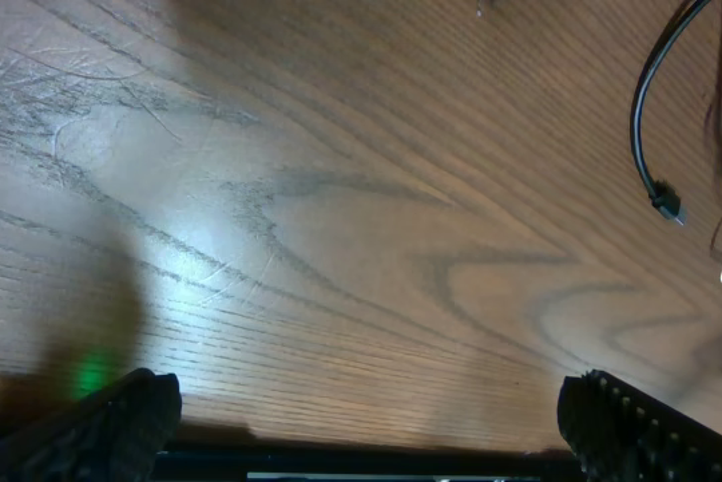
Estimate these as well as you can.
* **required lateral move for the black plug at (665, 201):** right
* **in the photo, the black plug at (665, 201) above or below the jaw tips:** above
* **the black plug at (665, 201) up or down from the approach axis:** down
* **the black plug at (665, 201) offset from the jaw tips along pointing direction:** 18.5 centimeters
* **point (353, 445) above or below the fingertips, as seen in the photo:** below
